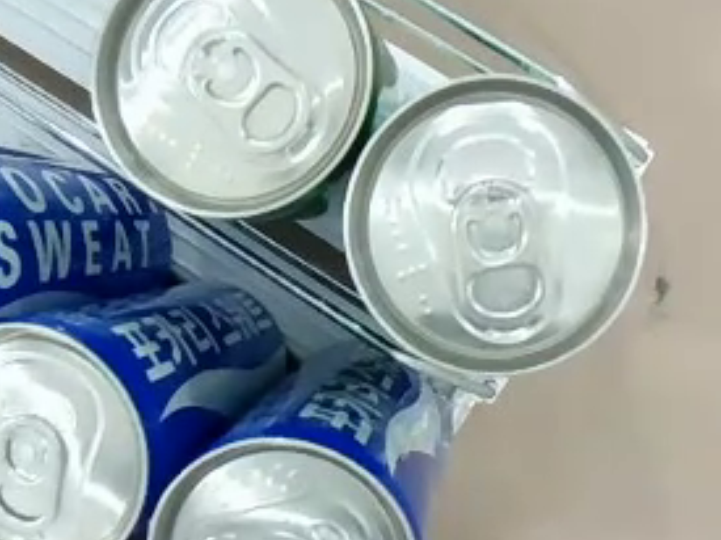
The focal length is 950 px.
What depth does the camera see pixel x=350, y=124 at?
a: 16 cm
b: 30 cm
a
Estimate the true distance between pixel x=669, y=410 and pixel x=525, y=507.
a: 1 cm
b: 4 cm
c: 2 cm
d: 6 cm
d
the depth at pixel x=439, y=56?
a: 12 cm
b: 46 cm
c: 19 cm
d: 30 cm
d
